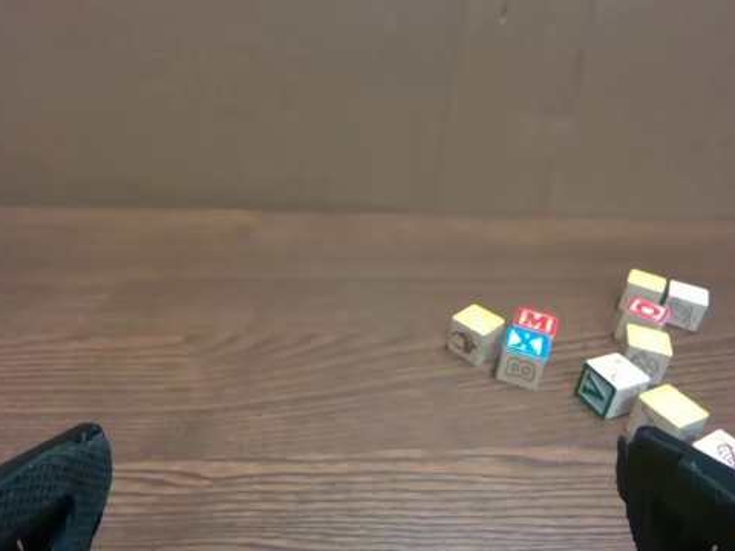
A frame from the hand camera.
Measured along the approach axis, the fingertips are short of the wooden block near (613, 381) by 19.2 cm.
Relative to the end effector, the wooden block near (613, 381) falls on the right.
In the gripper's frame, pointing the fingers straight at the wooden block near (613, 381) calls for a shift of 16.6 cm right and 13.4 cm down.
